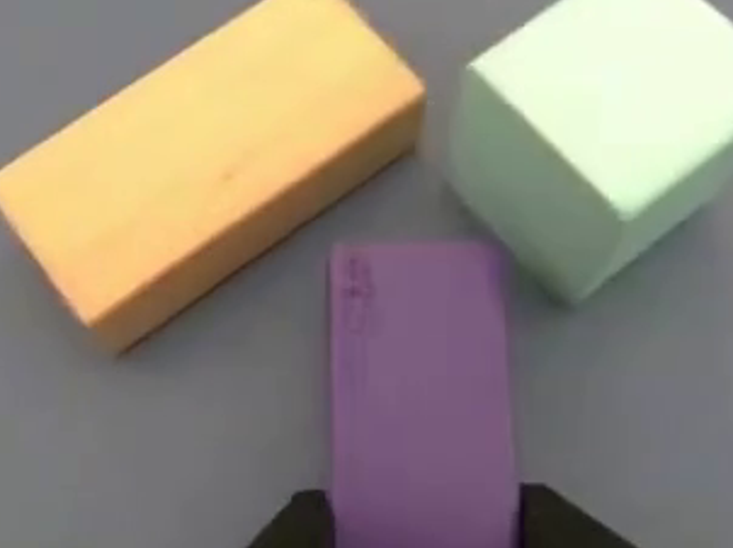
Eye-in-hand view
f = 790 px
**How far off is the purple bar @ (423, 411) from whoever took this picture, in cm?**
about 10 centimeters

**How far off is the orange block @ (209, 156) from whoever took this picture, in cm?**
about 11 centimeters

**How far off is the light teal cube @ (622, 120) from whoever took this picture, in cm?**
about 10 centimeters

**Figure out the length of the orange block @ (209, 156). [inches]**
about 2 inches

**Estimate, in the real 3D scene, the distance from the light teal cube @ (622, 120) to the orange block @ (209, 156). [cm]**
about 5 centimeters

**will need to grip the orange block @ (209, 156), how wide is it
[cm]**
about 3 centimeters

